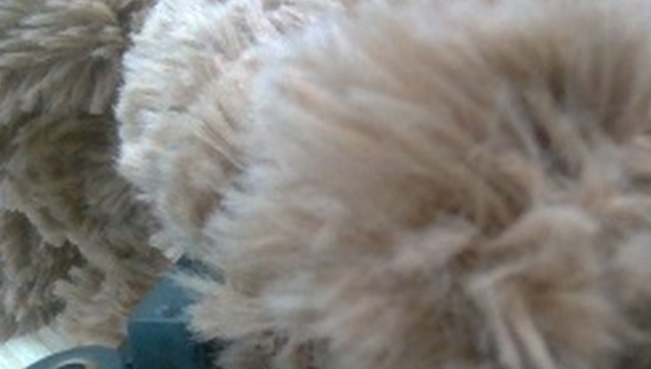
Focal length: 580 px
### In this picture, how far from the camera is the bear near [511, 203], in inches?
2.3 inches.

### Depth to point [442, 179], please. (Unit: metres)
0.061 metres.

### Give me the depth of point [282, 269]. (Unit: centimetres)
6.6 centimetres.

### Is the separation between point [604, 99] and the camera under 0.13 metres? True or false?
True.

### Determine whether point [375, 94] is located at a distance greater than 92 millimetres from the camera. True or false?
False.

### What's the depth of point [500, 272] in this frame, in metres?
0.056 metres.

